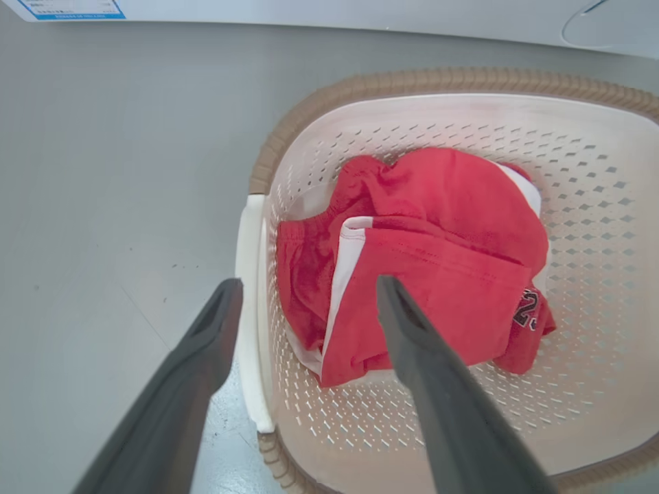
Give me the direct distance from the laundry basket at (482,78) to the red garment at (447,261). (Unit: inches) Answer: 4.9 in.
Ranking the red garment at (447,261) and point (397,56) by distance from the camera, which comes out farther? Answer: Point (397,56).
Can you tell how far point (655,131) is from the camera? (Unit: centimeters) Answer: 22.1 cm.
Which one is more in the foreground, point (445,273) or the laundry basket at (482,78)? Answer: The laundry basket at (482,78).
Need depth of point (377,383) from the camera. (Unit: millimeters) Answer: 312 mm.
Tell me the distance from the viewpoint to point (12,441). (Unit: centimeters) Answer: 29.1 cm.
